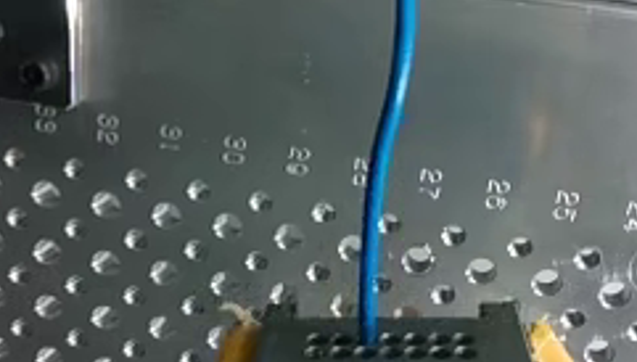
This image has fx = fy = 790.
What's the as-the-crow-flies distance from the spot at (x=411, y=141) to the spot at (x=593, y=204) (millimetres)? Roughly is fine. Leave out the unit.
56

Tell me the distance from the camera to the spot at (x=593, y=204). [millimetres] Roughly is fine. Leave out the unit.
224

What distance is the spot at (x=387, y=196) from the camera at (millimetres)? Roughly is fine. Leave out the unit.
237

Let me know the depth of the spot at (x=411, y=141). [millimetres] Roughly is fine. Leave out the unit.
231

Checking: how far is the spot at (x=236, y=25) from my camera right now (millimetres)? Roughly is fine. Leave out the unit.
233

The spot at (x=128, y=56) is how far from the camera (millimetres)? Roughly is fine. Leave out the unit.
243

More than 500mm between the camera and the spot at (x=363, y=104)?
nope

